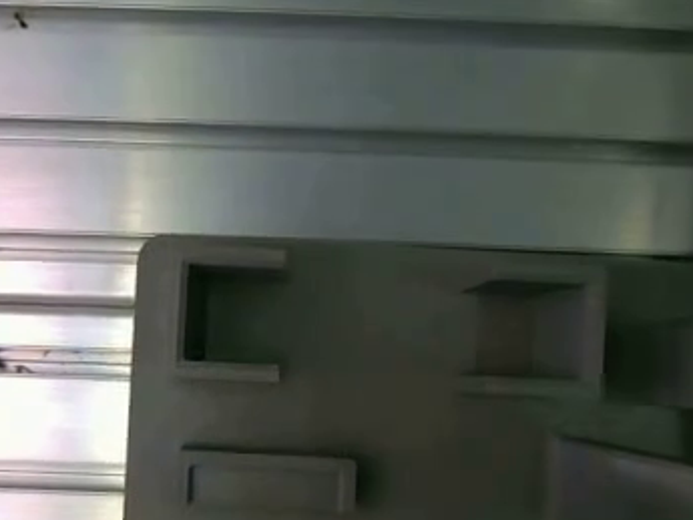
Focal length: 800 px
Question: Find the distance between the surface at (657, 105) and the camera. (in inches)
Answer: 11.8 in

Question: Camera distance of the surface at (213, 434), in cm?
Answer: 25.8 cm

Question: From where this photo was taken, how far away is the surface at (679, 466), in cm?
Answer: 20.0 cm

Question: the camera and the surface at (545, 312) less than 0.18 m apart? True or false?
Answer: false

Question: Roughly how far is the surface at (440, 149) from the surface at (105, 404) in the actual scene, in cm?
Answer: 14.5 cm

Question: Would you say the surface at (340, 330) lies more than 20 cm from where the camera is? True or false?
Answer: true

